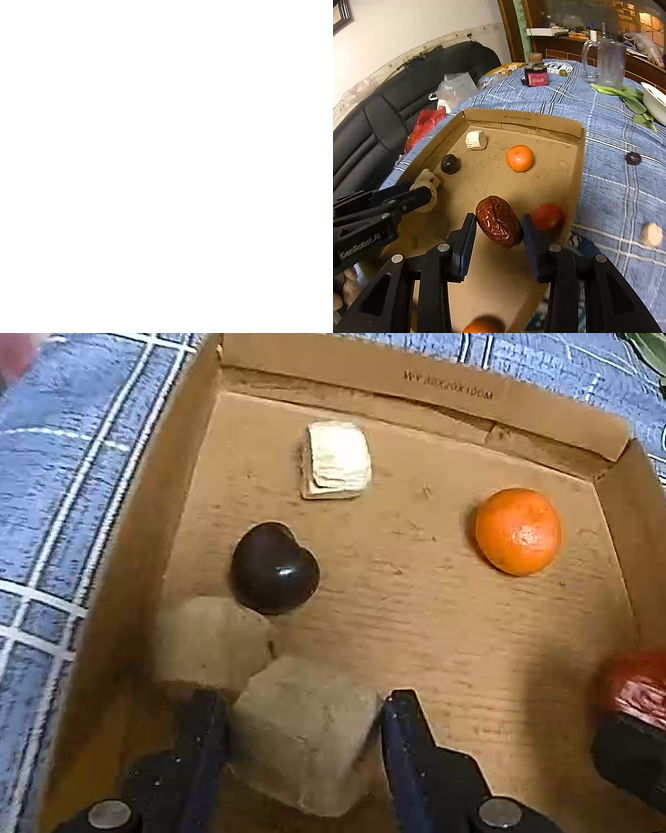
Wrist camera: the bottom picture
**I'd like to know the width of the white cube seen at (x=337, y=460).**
2.4 cm

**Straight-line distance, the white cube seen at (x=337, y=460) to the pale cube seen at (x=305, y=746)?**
10.7 cm

